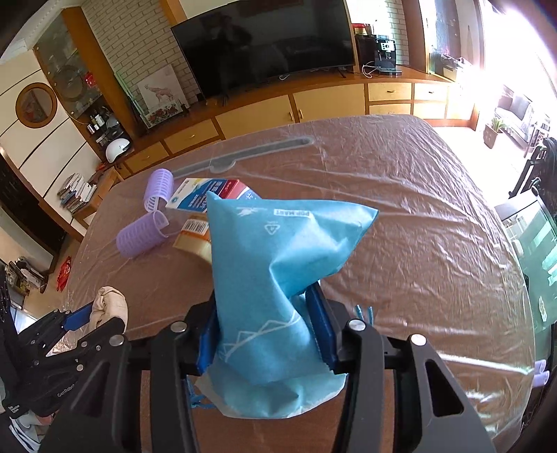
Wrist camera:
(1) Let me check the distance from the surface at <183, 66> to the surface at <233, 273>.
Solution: Approx. 2087 millimetres.
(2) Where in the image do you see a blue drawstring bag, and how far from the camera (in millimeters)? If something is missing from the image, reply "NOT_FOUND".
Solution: <275, 279>, 85 millimetres
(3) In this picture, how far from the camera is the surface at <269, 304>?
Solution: Approx. 78 millimetres.
